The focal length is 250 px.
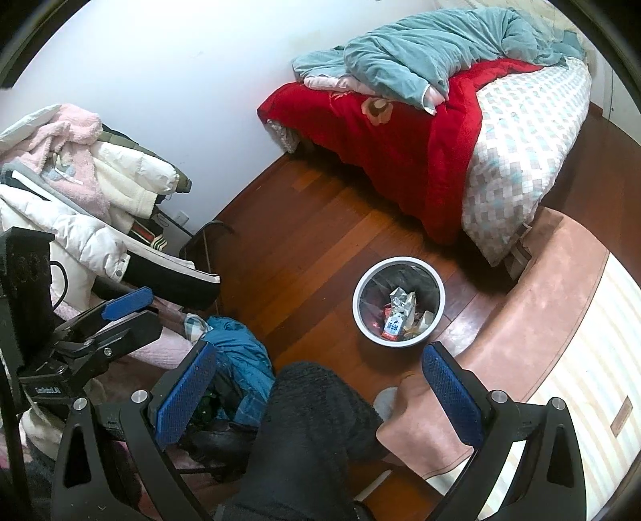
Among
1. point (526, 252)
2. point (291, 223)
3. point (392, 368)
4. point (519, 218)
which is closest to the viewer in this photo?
point (519, 218)

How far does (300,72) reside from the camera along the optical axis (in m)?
1.087

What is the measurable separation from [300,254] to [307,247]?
0.156 ft

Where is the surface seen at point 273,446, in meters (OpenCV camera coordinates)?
(-0.080, 0.309, 0.355)

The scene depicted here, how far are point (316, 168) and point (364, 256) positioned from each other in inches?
30.16

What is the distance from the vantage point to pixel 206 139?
1.269 m

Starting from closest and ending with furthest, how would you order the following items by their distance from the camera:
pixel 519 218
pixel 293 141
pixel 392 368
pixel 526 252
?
pixel 519 218 < pixel 526 252 < pixel 392 368 < pixel 293 141

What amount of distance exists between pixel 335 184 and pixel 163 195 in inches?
36.09

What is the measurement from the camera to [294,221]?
134.1 centimetres

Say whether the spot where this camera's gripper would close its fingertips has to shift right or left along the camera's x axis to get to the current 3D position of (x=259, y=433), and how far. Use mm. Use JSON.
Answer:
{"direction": "left", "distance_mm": 115}

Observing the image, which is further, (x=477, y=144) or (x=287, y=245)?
(x=287, y=245)

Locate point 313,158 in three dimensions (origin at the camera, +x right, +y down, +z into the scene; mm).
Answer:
(-33, -769, 1548)

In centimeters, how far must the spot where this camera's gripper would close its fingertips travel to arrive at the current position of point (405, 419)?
34.1

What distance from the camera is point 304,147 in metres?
1.598

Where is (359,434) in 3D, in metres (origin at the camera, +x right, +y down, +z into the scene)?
(0.088, 0.344, 0.440)

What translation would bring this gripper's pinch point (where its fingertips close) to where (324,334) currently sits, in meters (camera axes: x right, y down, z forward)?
(0.024, 0.210, 0.840)

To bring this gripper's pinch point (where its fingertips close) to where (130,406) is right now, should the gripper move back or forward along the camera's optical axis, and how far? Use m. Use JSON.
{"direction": "back", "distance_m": 0.072}

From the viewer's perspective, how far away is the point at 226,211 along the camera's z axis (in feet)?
5.396

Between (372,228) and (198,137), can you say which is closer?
(372,228)

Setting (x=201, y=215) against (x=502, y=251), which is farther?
(x=201, y=215)

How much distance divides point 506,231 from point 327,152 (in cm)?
130.7

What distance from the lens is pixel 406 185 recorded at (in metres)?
0.799

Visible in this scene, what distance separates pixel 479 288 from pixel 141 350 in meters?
1.116

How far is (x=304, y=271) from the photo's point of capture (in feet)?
3.782

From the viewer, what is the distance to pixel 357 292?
2.244 feet

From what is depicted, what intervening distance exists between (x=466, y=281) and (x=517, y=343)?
548 mm

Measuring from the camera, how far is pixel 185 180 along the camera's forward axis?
3.327 ft
